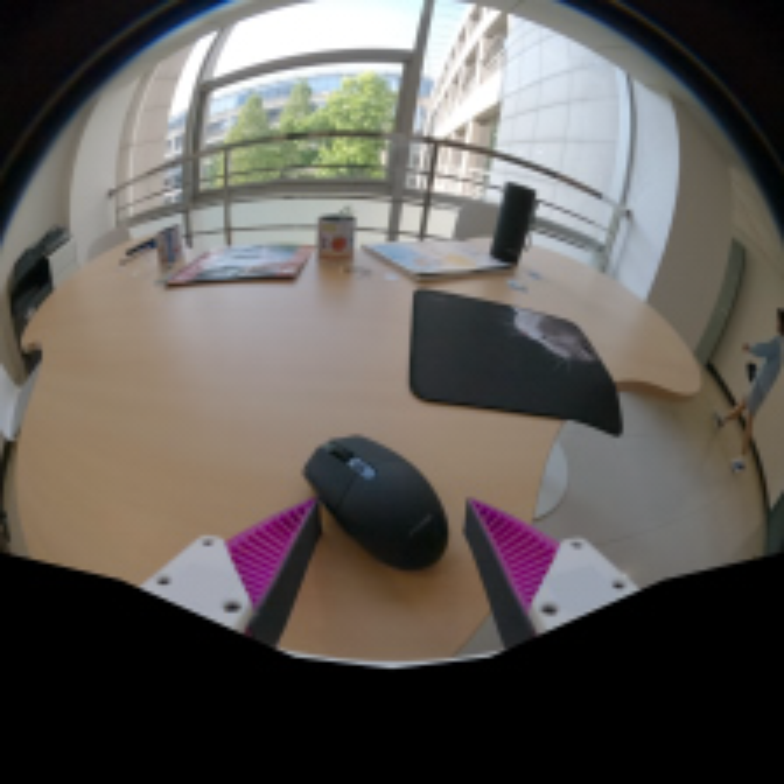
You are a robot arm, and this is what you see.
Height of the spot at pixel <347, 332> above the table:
0 centimetres
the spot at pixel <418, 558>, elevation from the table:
2 centimetres
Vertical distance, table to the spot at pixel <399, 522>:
4 centimetres
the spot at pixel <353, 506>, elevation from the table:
3 centimetres
